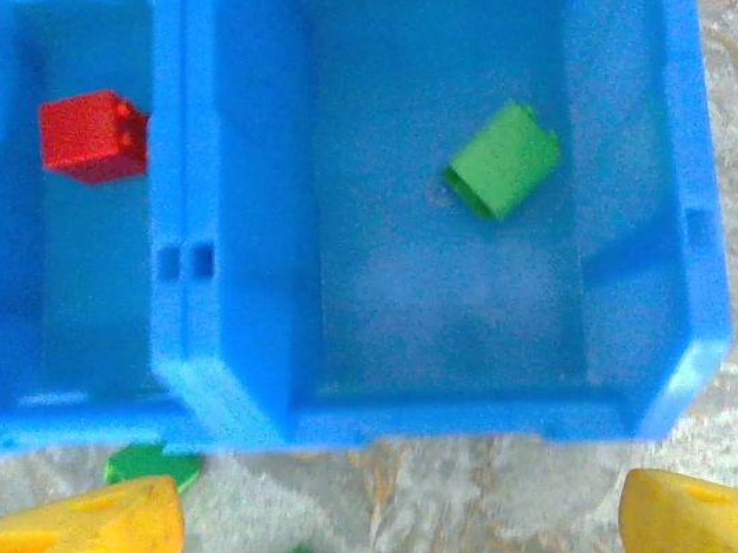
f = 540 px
How much distance lies between the red lego seen at [91, 138] and the green lego seen at [504, 176], point to point in cm? Answer in JSON.
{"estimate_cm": 19.4}

How far is the spot at [730, 541] located from the spot at [490, 461] in cm? Answer in JSON.
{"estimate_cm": 19.4}

Estimate depth: the green lego seen at [504, 176]. Use cm. Answer in JSON.
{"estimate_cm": 23.4}

Of the red lego seen at [91, 138] and the spot at [35, 538], which is a longer way from the camera? Answer in JSON.
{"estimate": "red lego seen at [91, 138]"}

Relative to the camera, is the spot at [185, 358] farther off than the spot at [492, 329]? Answer in JSON.
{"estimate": false}

Which one's nearer, the spot at [490, 461] or the spot at [220, 7]? Answer in JSON.
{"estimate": "spot at [220, 7]"}

The spot at [730, 541] is how far from the camera in cm? Answer in JSON.
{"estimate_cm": 6.2}

